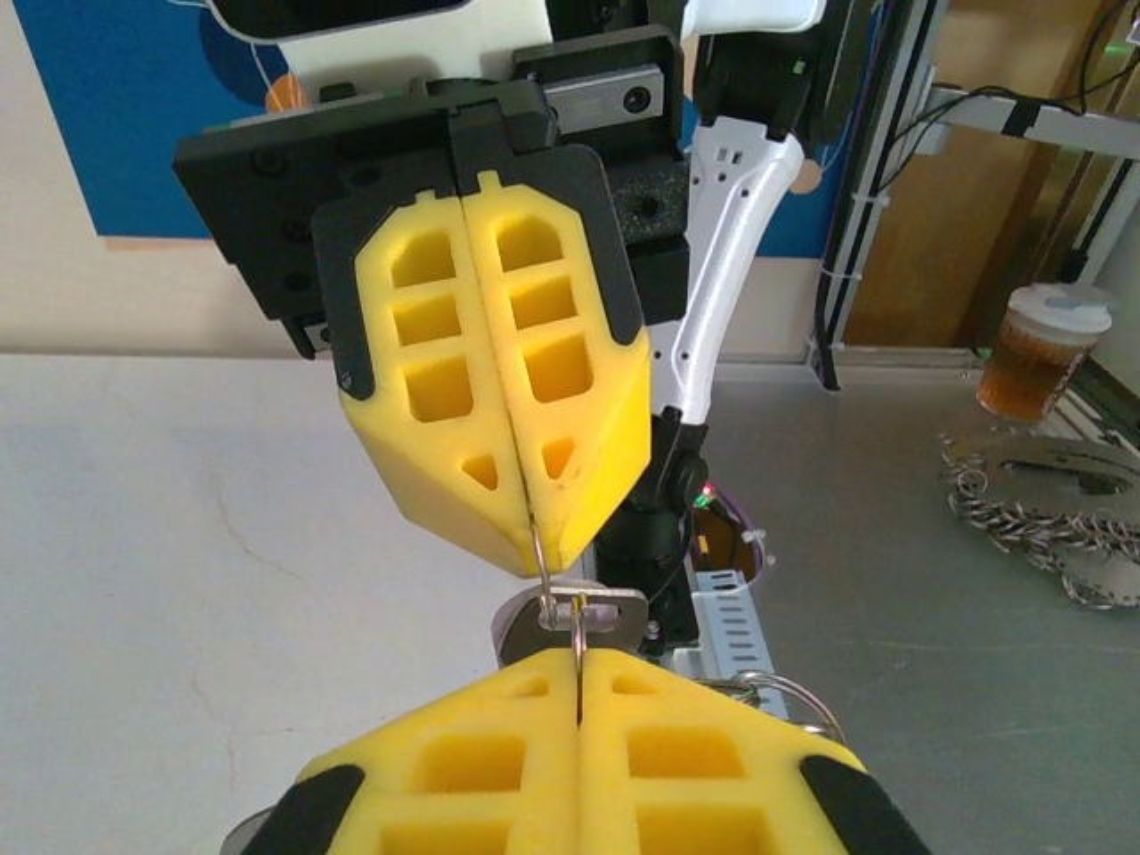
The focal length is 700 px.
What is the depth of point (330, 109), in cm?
13.1
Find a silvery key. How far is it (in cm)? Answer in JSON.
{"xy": [624, 618], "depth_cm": 11.7}
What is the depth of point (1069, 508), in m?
0.593
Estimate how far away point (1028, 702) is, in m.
0.478
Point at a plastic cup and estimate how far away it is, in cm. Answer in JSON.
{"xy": [1046, 348], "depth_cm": 69.0}
